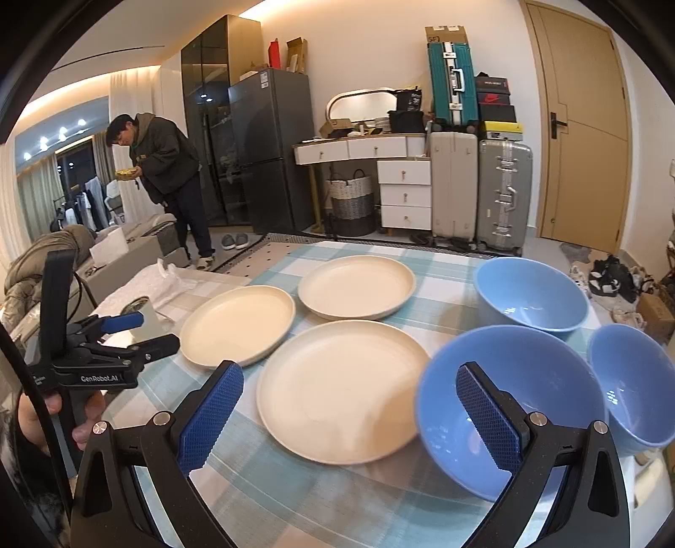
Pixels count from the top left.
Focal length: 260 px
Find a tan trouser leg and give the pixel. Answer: Tan trouser leg not found.
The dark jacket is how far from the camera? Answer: 1.48m.
